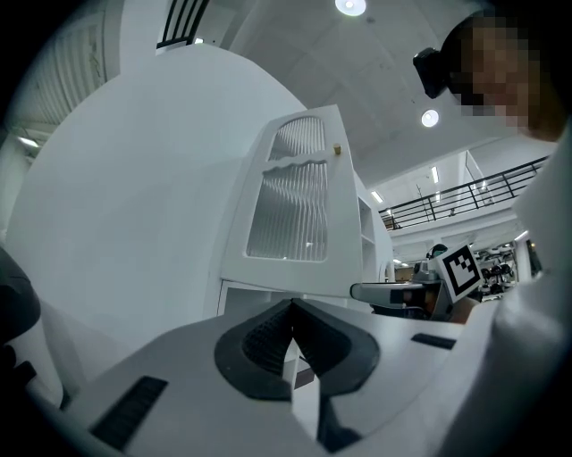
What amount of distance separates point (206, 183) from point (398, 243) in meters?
5.104

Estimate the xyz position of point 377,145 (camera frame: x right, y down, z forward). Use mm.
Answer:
(3178, -2944, 3801)

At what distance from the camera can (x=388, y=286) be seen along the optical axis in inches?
5.85

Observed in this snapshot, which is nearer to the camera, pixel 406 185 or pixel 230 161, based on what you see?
pixel 230 161

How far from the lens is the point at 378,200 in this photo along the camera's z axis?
17.879 feet

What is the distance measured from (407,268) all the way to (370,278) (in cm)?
582.9

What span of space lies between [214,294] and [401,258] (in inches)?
249.25

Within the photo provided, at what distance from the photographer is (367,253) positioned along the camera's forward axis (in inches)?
35.88

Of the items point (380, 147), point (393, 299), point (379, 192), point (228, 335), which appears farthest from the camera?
point (379, 192)

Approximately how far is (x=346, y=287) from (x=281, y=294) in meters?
0.411

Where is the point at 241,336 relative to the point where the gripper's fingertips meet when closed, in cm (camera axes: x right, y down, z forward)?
(-3.1, 0.0, -5.5)

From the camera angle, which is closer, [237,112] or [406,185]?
[237,112]

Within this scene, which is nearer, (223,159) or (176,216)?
(176,216)

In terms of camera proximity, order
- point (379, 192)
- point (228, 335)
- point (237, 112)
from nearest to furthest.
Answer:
point (228, 335)
point (237, 112)
point (379, 192)

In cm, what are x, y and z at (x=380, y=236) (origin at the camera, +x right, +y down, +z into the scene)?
(131.2, 10.2, 169.2)

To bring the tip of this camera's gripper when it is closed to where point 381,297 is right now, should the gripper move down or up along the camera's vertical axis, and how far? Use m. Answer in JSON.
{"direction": "down", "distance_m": 0.039}

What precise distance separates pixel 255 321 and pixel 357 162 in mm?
5740

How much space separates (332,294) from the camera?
0.199 meters

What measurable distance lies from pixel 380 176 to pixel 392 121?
2.124m

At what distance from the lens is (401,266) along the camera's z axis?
4545 millimetres

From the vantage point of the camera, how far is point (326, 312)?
80 millimetres

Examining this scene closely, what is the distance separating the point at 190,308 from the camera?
1.345 ft

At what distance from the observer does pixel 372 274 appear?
847 mm

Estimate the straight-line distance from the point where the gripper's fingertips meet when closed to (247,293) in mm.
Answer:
523

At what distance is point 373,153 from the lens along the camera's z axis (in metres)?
4.042

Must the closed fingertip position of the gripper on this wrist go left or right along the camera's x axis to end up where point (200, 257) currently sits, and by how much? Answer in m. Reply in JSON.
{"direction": "left", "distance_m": 0.356}

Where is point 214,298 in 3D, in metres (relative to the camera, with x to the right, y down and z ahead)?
(-0.176, 0.167, 0.278)
